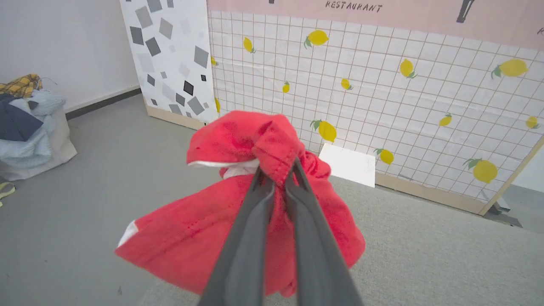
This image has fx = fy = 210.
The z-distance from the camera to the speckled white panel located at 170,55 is 105.8 cm.
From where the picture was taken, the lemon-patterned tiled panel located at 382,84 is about 74.8 cm away.
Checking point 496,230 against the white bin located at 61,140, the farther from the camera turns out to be the white bin located at 61,140.
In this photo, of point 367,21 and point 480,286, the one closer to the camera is point 480,286.
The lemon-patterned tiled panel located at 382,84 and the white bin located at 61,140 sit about 141.7 cm from each other.
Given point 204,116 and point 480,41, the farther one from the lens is point 204,116.
